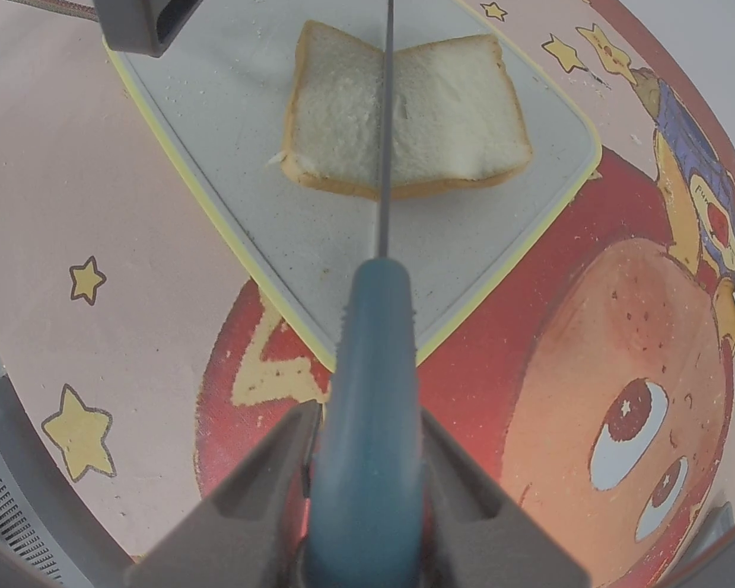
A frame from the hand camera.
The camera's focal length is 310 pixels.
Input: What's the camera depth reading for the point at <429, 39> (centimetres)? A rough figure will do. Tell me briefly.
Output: 14 cm or so.
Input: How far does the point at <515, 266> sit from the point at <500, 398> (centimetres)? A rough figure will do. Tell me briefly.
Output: Roughly 6 cm.
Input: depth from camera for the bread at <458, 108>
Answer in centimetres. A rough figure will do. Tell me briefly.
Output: Roughly 12 cm.
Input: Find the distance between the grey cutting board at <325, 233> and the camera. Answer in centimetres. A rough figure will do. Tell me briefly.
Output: Estimated at 12 cm.
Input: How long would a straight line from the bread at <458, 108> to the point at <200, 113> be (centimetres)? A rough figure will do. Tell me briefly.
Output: The distance is about 12 cm.
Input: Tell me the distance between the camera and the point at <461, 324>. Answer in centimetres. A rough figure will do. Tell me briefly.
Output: The depth is 13 cm.
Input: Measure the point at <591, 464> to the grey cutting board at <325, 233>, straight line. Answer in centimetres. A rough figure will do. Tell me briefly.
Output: roughly 18 cm
